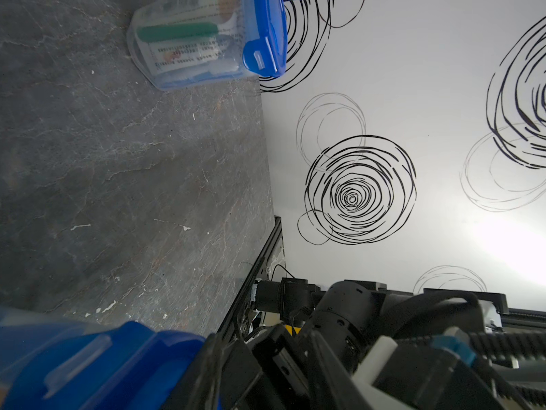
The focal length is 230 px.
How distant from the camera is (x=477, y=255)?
2.232 ft

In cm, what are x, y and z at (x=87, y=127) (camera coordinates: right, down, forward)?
(-15.6, -6.0, 18.4)

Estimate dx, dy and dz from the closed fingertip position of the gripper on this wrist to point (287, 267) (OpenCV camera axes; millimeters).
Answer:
(54, 164, 756)

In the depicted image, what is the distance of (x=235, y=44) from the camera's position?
202mm

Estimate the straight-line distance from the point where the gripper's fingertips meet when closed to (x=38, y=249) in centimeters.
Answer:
17.1

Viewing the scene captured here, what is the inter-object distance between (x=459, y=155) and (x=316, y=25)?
0.478 metres

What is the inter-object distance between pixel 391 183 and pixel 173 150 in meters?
0.598

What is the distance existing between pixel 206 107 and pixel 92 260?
0.261 m

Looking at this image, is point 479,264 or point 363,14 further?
point 479,264

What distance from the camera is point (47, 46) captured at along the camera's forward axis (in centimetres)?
15.9

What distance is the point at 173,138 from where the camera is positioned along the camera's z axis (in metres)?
0.286

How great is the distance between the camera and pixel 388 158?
0.648 m

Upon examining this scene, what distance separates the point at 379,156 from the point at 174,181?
0.565 meters

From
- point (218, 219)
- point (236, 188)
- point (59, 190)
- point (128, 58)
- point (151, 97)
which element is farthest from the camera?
point (236, 188)

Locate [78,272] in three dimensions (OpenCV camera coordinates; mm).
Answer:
(-157, 51, 176)

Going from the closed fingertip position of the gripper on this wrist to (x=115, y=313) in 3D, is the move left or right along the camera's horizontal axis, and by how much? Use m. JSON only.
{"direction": "left", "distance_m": 0.143}

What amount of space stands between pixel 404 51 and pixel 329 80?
17.6 cm

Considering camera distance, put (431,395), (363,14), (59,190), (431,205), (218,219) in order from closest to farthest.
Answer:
(431,395) → (59,190) → (218,219) → (363,14) → (431,205)

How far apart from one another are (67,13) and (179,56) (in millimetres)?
84

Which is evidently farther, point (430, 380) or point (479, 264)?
point (479, 264)

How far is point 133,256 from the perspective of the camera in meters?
0.225

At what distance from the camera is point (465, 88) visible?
562 mm

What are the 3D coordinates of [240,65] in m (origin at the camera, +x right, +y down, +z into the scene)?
(-0.032, -0.125, 0.218)

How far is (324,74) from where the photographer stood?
0.619 metres

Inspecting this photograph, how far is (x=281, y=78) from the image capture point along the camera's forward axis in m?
0.642

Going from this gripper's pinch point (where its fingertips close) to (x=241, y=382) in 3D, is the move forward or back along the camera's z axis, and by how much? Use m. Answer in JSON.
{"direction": "forward", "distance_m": 0.025}

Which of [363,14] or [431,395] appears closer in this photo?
[431,395]
